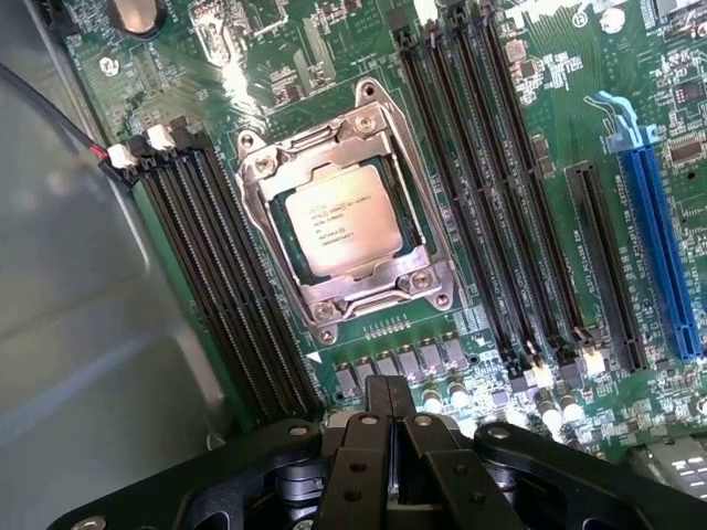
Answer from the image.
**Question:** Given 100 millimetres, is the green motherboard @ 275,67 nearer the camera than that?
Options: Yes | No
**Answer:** No

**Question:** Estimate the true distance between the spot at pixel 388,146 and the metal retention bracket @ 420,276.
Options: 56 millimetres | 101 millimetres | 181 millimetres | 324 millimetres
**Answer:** 56 millimetres

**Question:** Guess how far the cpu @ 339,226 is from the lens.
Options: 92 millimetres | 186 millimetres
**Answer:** 186 millimetres

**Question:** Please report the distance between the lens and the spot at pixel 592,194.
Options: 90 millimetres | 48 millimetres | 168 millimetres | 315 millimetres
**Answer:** 168 millimetres

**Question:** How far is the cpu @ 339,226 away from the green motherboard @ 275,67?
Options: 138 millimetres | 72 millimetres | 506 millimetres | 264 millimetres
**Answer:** 72 millimetres

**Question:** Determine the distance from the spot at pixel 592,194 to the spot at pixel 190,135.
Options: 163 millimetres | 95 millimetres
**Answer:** 163 millimetres

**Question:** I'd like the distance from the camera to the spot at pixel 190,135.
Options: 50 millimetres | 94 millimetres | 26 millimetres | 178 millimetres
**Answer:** 178 millimetres

